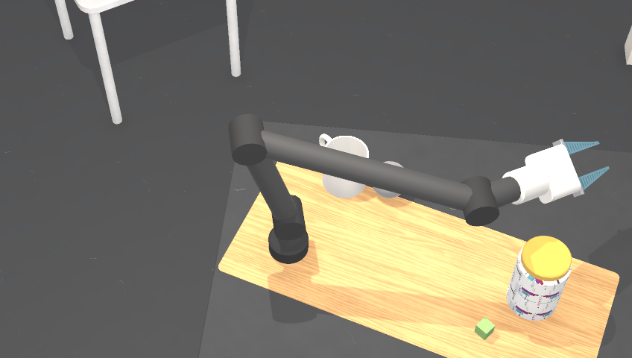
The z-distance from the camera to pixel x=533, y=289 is one hundred sixty-three centimetres.
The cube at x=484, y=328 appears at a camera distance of one hundred sixty-eight centimetres.
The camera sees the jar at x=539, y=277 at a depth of one hundred sixty-one centimetres.
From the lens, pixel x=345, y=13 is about three hundred twenty-one centimetres away.
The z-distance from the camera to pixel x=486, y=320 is one hundred sixty-nine centimetres.
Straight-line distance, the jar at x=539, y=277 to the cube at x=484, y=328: thirteen centimetres.
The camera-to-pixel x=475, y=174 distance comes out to one hundred ninety centimetres.
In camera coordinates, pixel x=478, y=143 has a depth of one hundred ninety-four centimetres.
